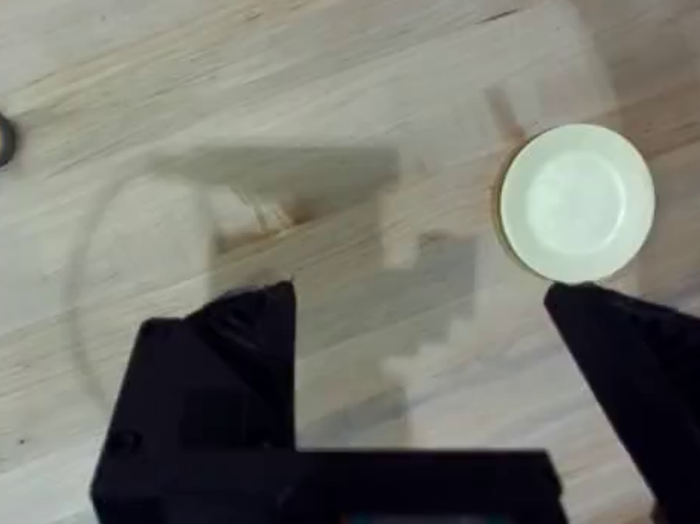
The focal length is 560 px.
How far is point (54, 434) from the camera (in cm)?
39.6
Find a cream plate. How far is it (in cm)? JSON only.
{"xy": [575, 201], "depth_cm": 40.5}
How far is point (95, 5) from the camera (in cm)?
37.9
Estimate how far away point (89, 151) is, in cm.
38.5
